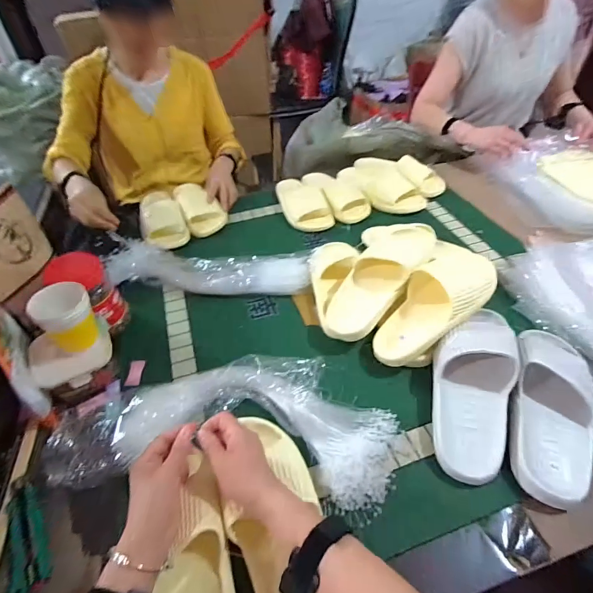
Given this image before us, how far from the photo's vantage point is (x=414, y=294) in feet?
1.90

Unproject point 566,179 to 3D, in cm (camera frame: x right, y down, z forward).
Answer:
(70.4, -30.4, 93.2)

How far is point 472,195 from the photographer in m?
1.03

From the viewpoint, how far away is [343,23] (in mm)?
2088

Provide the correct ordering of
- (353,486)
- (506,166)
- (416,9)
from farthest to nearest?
(416,9) > (506,166) > (353,486)

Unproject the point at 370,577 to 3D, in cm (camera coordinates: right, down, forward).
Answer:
(6.2, 23.8, 30.2)

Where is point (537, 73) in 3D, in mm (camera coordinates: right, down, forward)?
(766, -709, 1137)

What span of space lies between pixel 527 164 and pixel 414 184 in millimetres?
368

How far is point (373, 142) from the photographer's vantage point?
1.01m

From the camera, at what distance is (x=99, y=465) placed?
18.30 inches

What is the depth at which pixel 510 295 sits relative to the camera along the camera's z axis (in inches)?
26.23

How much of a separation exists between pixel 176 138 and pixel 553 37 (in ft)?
3.93

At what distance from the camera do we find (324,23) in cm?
219.4

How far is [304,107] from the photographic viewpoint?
97.98 inches

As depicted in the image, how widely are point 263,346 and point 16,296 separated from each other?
1.274 feet

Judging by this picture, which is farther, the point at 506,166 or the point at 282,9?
the point at 282,9

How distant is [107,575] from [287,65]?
2696 millimetres

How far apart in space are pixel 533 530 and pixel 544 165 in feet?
3.05

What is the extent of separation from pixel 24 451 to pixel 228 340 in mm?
321

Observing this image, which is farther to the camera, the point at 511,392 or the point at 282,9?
the point at 282,9

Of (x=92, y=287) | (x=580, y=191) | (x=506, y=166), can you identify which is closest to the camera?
(x=92, y=287)

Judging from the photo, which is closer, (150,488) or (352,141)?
(150,488)

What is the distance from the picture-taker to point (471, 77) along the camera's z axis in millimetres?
1109
